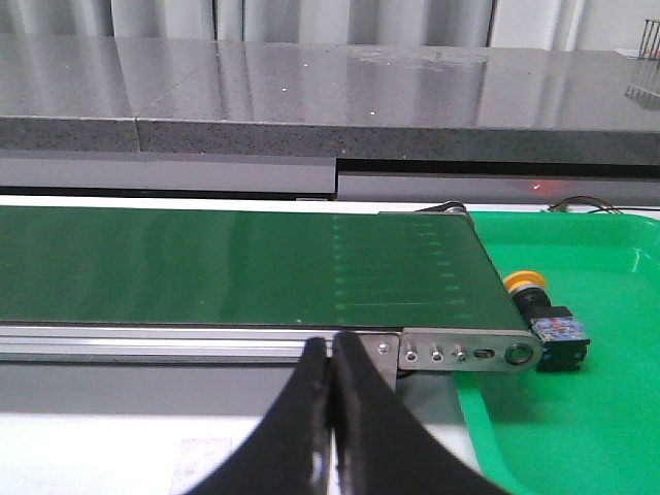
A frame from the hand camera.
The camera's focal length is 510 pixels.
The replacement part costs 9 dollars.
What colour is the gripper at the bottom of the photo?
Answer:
Black or very dark grey
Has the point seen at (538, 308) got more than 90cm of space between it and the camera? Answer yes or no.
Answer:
No
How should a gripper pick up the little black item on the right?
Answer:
Grip it gently by its sides and lift it straight up, keeping clear of the metal frame beside it.
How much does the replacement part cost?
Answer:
The replacement part costs 9 dollars.
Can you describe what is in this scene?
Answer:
A dark green panel with a silver metal frame sits in the middle, next to a bright green surface on the right that holds a small black object with an orange top. A grey, stone-like slab runs across the back. Dark gripper fingers reach in from the bottom edge.
